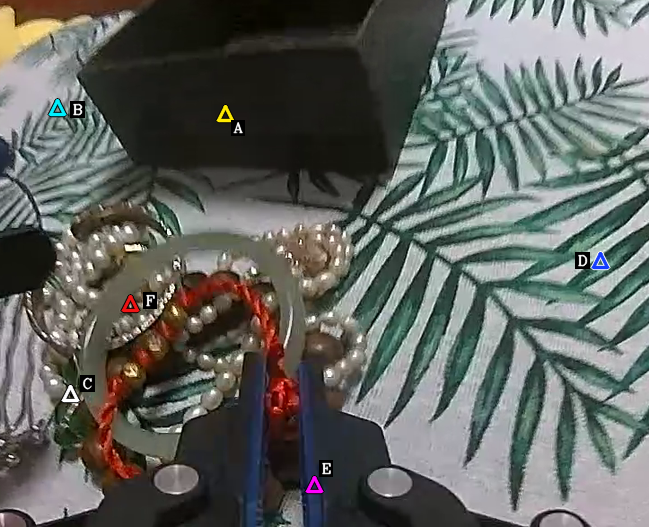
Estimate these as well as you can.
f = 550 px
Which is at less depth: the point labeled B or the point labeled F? the point labeled F
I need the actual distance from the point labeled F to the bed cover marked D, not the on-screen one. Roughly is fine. ~15 centimetres
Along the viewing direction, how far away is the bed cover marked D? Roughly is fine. ~15 centimetres
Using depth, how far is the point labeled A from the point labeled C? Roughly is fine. ~12 centimetres
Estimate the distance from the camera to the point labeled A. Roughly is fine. ~20 centimetres
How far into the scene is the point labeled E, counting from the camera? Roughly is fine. ~8 centimetres
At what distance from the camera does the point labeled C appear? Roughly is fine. ~17 centimetres
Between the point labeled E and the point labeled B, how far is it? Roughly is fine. ~33 centimetres
